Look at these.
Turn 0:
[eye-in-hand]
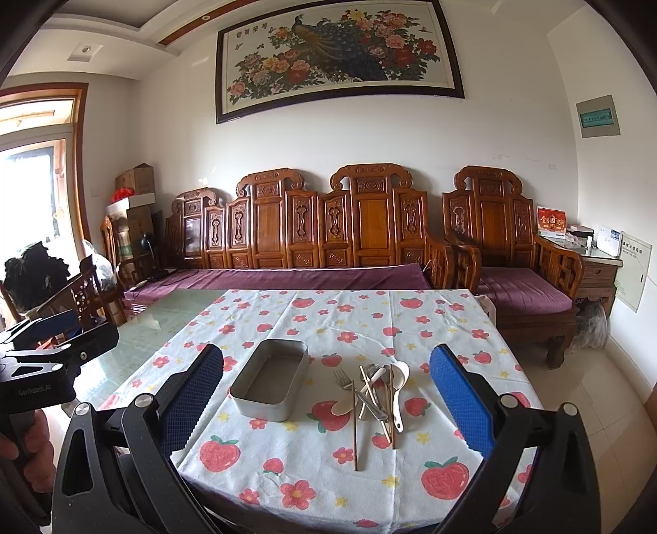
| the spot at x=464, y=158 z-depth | 52.6 in |
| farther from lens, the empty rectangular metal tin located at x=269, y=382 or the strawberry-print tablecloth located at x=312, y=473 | the empty rectangular metal tin |
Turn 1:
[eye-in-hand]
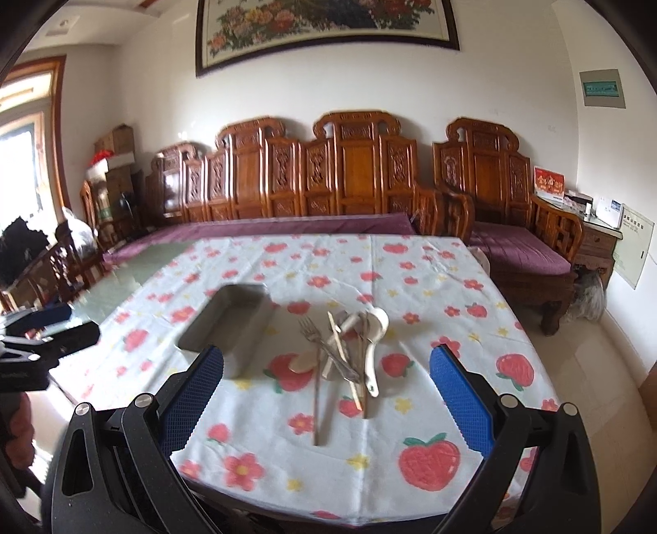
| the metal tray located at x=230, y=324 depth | 19.0 in |
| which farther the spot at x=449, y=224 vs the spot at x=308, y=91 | the spot at x=308, y=91 |
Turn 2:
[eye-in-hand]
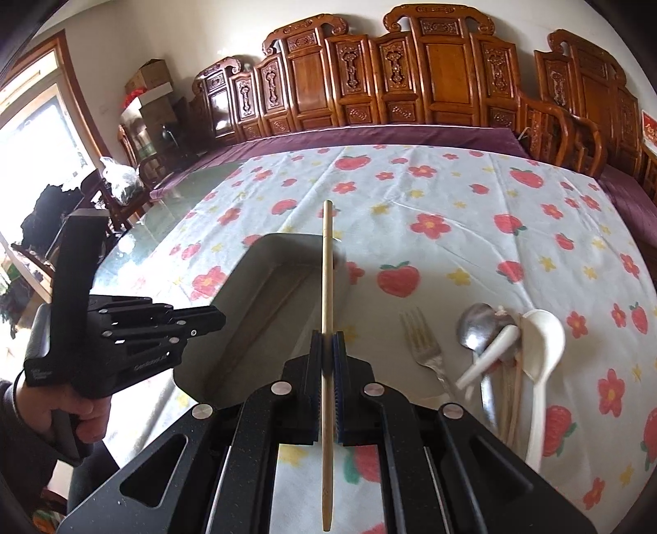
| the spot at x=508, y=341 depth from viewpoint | 6.8 in |
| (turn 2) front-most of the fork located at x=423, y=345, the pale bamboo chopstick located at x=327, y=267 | the pale bamboo chopstick |
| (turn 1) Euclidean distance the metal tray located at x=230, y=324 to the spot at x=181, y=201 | 63.3 in |
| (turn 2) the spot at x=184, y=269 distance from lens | 15.8 in |
